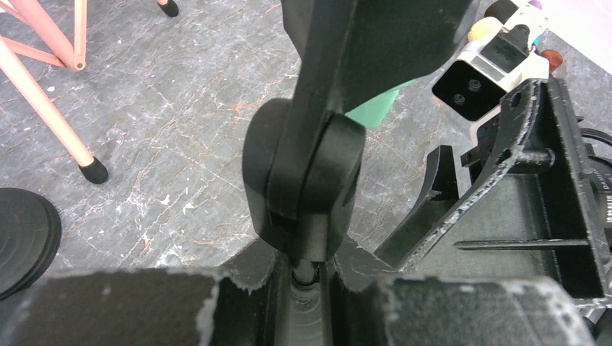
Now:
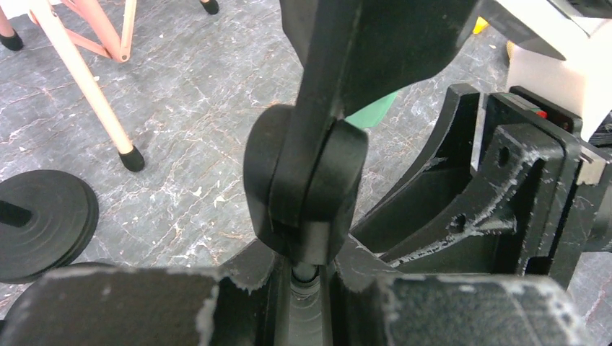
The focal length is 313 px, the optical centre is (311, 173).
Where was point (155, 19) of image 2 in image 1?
[112, 24]
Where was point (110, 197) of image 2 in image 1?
[73, 212]
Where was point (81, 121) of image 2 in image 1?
[38, 134]
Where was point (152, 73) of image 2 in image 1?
[112, 81]
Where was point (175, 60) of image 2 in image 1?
[136, 66]
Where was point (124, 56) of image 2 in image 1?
[79, 64]
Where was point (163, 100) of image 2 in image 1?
[125, 108]
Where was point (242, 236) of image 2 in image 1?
[214, 242]
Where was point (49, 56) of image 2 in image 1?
out of view
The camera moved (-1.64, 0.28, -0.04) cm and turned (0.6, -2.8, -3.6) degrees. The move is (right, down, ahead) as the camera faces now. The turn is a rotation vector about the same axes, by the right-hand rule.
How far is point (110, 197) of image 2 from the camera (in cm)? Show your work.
In image 1: (73, 212)
Lens distortion: small
Without the rotation = (73, 212) rotated by (-0.6, 2.8, 3.6) degrees = (94, 200)
Parallax in x = 94 - 110 = -16 px
Pixels from centre = 94 - 311 = -217 px
Depth = (focal length · move right - pixels from centre · move ahead) / parallax = (313 · (-1.64) - (-217) · (-0.04)) / (-16) = (-513.32 - 8.68) / (-16) = -522 / (-16) = 32.6 cm
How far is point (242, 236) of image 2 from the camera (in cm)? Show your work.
In image 1: (214, 242)
Lens distortion: small
Without the rotation = (214, 242) rotated by (-0.6, 2.8, 3.6) degrees = (226, 239)
Parallax in x = 226 - 242 = -16 px
Pixels from centre = 226 - 311 = -85 px
Depth = (focal length · move right - pixels from centre · move ahead) / parallax = (313 · (-1.64) - (-85) · (-0.04)) / (-16) = (-513.32 - 3.4) / (-16) = -516.72 / (-16) = 32.3 cm
